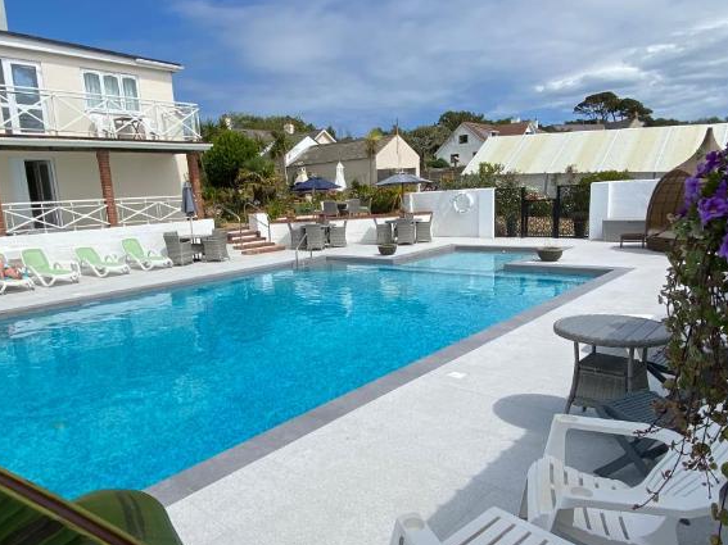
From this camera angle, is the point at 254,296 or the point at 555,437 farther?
the point at 254,296

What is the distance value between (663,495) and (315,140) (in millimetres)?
59597

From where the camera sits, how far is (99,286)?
14.7 metres

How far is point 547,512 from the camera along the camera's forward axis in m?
3.08

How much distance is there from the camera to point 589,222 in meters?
19.7

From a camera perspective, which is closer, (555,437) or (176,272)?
(555,437)

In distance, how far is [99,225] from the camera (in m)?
20.0

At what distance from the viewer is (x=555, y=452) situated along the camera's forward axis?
3848 millimetres

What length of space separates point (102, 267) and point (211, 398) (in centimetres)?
1019

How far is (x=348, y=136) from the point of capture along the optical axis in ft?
218

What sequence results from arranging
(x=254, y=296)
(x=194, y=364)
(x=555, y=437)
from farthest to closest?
(x=254, y=296) > (x=194, y=364) > (x=555, y=437)

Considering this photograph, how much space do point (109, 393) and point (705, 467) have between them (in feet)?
26.8

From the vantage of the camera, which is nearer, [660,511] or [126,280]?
[660,511]

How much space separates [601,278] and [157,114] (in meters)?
17.4

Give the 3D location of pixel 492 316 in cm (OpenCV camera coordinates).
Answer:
(271, 94, 1201)

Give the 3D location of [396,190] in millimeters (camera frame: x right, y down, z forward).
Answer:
(1640, -4356, 29870)

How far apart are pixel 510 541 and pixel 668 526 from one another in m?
0.81

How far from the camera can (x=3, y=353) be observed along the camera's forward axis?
10107 mm

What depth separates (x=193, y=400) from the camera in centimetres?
797

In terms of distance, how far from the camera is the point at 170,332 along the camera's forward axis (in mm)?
11520

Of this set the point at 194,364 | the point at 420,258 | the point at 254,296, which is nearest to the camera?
the point at 194,364

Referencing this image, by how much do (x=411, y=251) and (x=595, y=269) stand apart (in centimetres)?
641

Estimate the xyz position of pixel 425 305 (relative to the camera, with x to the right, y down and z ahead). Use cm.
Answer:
(141, 79, 1308)
